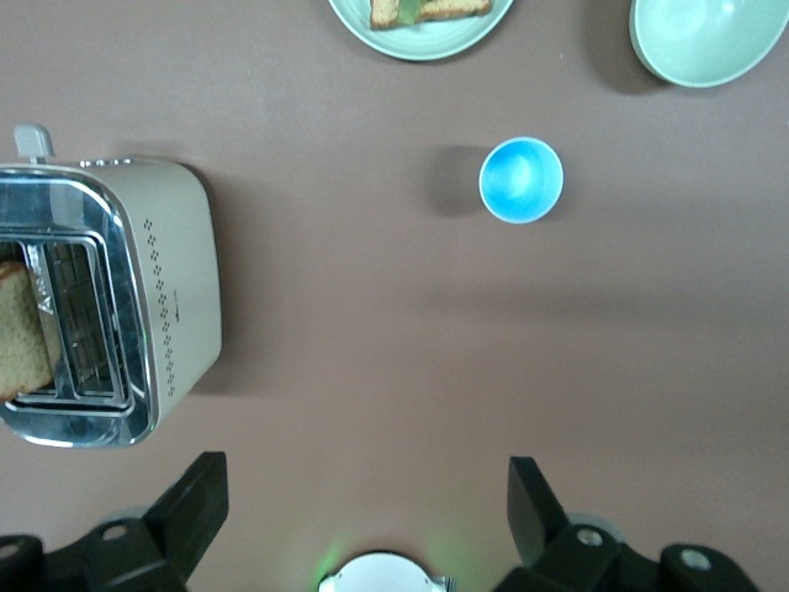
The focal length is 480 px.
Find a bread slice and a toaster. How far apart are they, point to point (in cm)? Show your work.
Bread slice: at (26, 369), depth ~ 40.0 cm
Toaster: at (111, 234), depth ~ 37.2 cm
Difference in the image plane ~ 14.1 cm
Depth difference = 40.0 - 37.2 = 2.8 cm
Straight-line distance = sqrt(difference in the image plane**2 + depth difference**2) = sqrt(14.1**2 + 2.8**2) = 14.4 cm
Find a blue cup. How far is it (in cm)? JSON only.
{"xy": [522, 175], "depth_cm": 51.0}
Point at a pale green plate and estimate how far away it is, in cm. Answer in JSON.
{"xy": [425, 42], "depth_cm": 47.2}
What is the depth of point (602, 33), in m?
0.473
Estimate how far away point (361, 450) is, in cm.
63.8
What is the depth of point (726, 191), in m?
0.517
